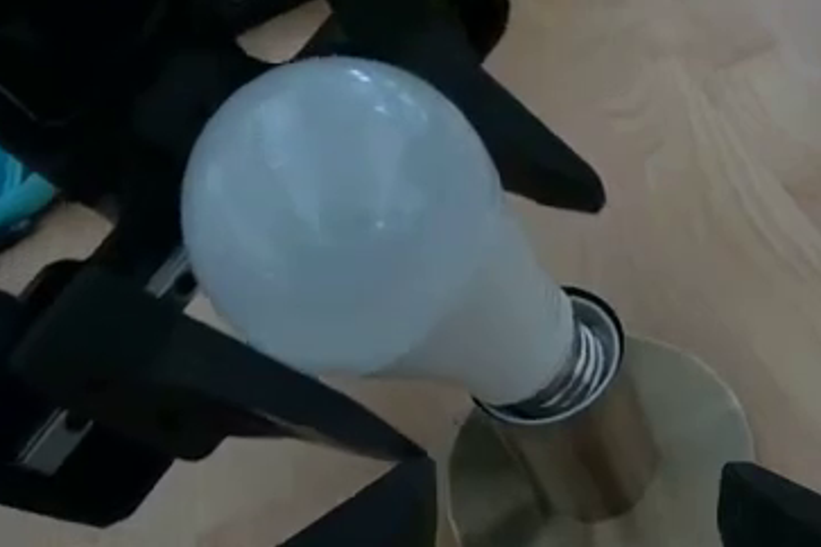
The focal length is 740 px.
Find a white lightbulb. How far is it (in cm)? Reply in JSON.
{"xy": [372, 274], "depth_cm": 11.6}
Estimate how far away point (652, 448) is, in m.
0.220
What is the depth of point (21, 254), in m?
0.434
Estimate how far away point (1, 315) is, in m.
0.153
